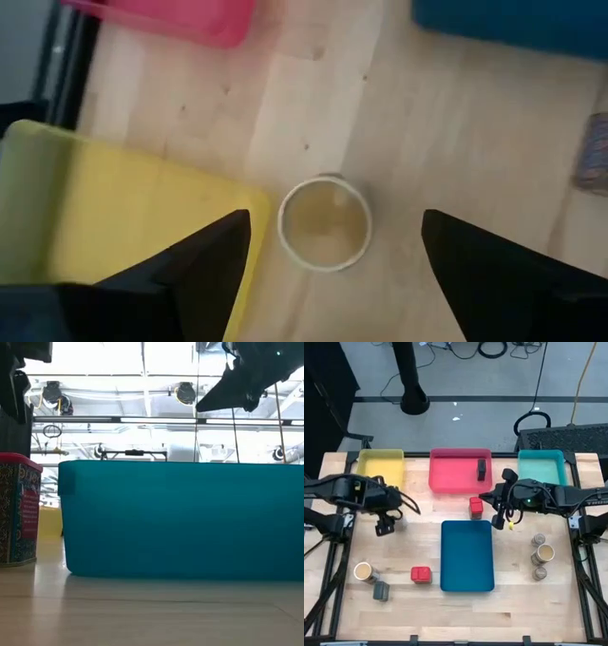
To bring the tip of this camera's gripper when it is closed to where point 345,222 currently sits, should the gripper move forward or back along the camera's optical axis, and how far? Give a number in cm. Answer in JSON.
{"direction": "forward", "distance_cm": 7.5}

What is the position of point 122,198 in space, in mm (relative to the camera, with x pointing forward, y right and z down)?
(336, -203, 27)

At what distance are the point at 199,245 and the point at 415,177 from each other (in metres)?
0.238

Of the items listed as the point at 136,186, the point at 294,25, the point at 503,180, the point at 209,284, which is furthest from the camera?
the point at 136,186

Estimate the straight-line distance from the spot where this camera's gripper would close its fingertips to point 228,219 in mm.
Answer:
37

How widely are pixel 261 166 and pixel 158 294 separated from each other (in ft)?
0.828

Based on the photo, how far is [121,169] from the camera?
1.101ft

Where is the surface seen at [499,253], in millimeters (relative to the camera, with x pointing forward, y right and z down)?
(71, 45, 19)

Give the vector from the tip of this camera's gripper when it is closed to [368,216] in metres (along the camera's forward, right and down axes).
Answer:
(0.070, 0.026, 0.005)

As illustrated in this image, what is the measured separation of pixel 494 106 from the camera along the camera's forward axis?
266 mm

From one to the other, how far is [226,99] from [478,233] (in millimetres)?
277

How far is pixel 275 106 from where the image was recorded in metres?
0.302

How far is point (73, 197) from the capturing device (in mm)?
347

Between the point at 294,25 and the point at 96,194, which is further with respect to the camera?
the point at 96,194

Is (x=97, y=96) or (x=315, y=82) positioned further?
(x=97, y=96)

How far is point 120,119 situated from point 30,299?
13.91 inches

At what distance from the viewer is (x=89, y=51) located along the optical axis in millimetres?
336

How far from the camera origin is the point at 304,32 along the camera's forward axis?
11.67 inches

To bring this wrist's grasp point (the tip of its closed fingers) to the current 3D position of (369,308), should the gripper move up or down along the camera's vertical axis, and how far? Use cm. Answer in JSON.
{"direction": "down", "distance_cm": 10.7}

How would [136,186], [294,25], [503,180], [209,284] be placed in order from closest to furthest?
[209,284], [503,180], [294,25], [136,186]

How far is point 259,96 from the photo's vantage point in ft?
1.001

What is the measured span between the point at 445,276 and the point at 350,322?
0.228 m

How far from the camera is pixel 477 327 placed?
0.255 ft

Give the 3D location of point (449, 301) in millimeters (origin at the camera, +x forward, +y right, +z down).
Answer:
(88, 41, 37)

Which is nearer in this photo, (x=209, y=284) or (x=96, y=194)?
(x=209, y=284)

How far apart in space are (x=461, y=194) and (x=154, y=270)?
0.268m

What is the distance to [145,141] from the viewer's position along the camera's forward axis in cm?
32.9
